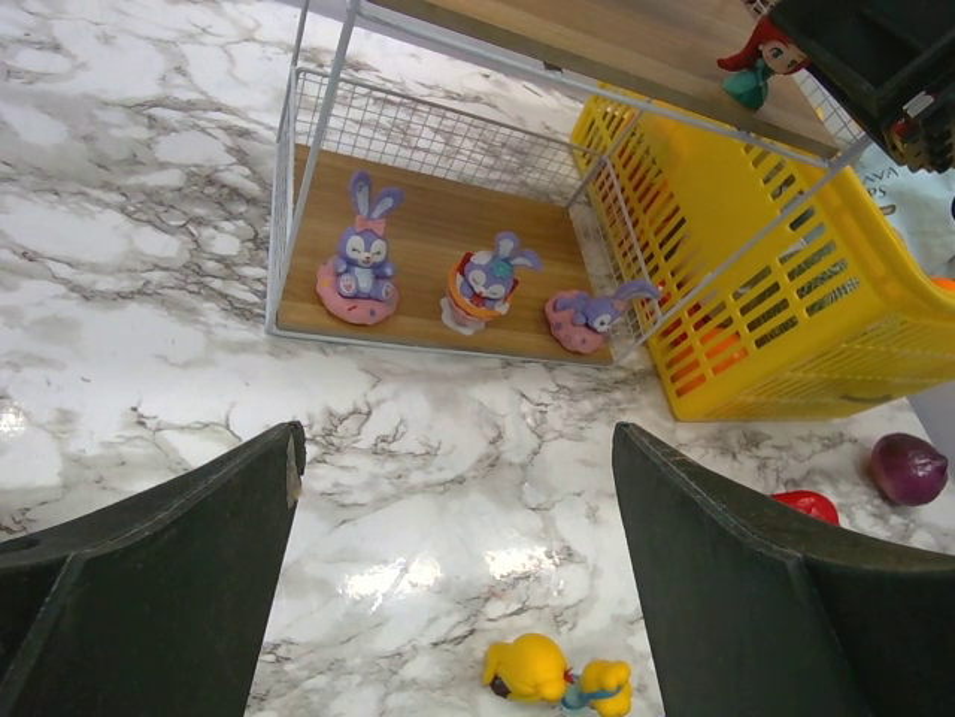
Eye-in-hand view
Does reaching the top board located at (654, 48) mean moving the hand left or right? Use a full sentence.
Aligning the TCP with the top board requires a shift to the right.
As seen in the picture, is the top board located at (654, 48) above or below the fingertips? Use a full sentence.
The top board located at (654, 48) appears above the fingertips in the picture.
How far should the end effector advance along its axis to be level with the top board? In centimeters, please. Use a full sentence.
The remaining forward travel before the fingers are even with the top board is 24.9cm.
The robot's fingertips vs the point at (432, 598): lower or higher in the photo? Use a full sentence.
The robot's fingertips are higher in the photo.
